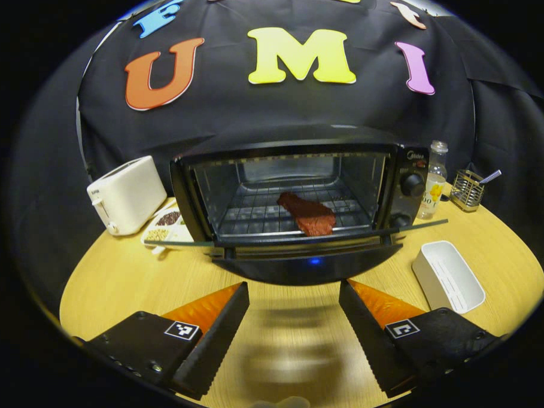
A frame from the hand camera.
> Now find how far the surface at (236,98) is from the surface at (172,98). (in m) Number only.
0.222
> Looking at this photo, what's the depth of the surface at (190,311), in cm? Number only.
9.3
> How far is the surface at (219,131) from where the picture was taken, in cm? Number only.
53.7
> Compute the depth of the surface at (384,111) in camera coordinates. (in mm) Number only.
513
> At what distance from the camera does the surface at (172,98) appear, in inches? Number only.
18.5
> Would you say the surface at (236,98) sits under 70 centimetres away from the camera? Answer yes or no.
yes
